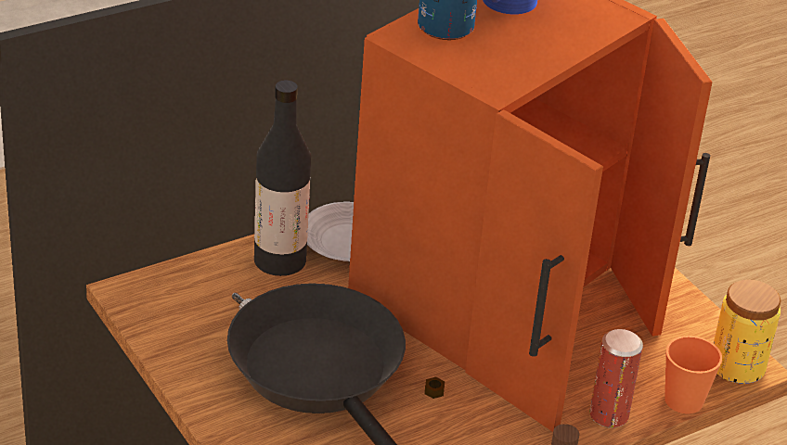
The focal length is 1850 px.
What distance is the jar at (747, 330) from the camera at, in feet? 8.1 feet
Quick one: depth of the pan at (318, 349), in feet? 8.3 feet
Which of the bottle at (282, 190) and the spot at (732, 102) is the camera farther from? The spot at (732, 102)
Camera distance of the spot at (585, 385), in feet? 8.3 feet
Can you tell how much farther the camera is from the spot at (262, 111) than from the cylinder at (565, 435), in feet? 1.8 feet
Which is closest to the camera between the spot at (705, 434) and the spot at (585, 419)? The spot at (585, 419)
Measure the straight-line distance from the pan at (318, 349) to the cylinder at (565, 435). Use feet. 1.2 feet
